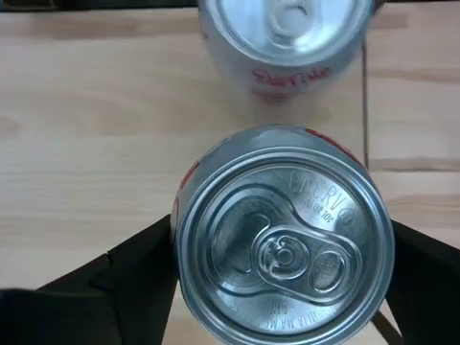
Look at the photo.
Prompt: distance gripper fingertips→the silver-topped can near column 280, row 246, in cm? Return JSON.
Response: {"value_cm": 2.9}

